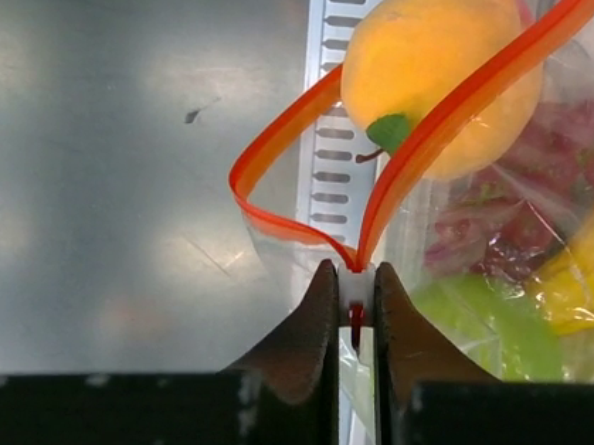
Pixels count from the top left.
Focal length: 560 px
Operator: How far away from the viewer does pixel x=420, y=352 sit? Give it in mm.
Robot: approximately 92 mm
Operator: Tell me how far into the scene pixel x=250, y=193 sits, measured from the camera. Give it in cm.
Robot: approximately 29.9 cm
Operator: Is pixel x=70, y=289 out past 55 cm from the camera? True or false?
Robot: false
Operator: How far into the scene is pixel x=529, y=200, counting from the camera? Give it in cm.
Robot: approximately 24.8 cm
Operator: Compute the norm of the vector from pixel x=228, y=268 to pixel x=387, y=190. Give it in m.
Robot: approximately 0.173 m
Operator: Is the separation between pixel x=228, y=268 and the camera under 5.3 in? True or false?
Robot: false
